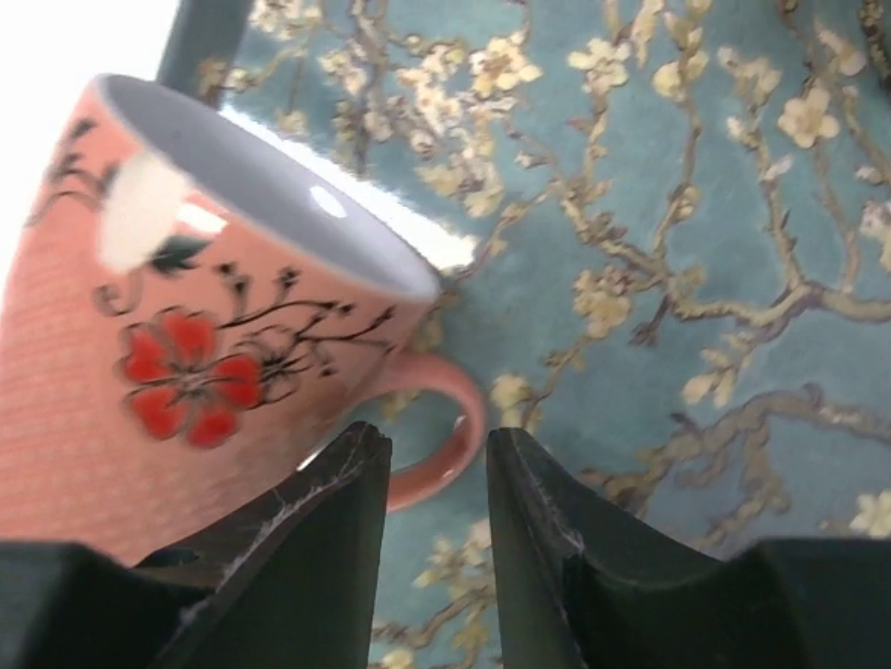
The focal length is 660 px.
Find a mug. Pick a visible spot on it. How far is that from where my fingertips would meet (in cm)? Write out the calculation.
Where the fingertips would meet: at (435, 442), depth ≈ 14.9 cm
Mug: at (221, 297), depth ≈ 10.9 cm
Forward = object depth − fingertip depth = 10.9 − 14.9 = -4.0 cm
Right of the fingertips ≈ -3.5 cm
Down from the fingertips ≈ -2.9 cm
Distance = √(forward² + right² + down²) = √((-4.0)² + (-3.5)² + (-2.9)²) = 6.1 cm
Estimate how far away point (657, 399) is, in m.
0.186
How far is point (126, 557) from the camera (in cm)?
13.4
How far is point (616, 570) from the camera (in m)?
0.070
